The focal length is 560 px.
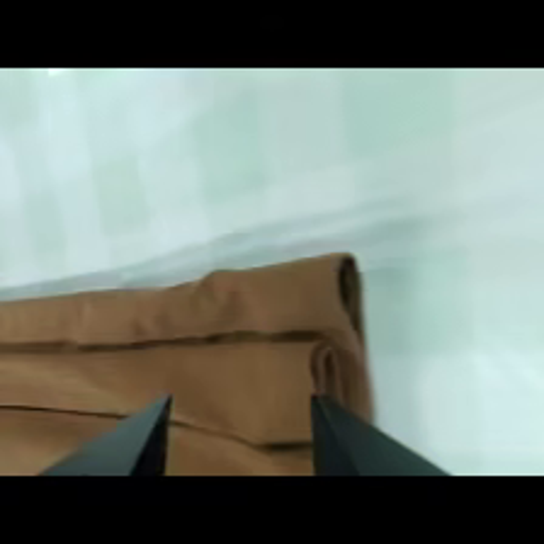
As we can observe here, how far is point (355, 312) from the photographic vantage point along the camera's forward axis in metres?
0.227

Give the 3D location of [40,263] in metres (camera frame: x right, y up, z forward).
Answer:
(-0.129, 0.025, 0.365)

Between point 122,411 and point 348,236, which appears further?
point 122,411

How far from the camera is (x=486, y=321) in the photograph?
197mm

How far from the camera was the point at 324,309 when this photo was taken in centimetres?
22.8

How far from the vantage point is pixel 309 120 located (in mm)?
224

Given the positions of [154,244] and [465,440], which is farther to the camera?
[154,244]

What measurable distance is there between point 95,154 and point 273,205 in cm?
12.3

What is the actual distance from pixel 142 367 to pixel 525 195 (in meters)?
0.194

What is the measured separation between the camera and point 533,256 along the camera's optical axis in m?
0.184

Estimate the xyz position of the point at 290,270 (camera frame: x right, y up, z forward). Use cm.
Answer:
(2.3, 1.3, 23.7)

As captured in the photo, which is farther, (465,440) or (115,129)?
(115,129)

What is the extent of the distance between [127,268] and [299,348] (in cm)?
12.3

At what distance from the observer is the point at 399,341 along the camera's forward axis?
21.9 cm

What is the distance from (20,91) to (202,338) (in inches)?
7.94

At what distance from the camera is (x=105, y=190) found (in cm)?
31.2

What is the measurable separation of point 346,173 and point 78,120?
0.171 m

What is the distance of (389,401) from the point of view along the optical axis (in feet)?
0.747

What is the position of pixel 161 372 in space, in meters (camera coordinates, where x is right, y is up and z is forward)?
(-0.038, -0.036, 0.284)

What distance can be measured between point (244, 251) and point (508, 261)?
4.46 inches

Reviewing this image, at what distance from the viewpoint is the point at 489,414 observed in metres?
0.204
